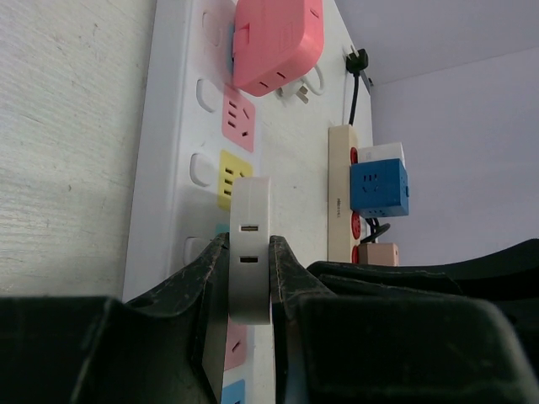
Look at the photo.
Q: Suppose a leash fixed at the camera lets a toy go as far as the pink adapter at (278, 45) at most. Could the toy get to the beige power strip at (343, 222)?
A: no
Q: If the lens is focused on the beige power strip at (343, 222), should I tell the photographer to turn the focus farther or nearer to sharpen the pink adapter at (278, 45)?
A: nearer
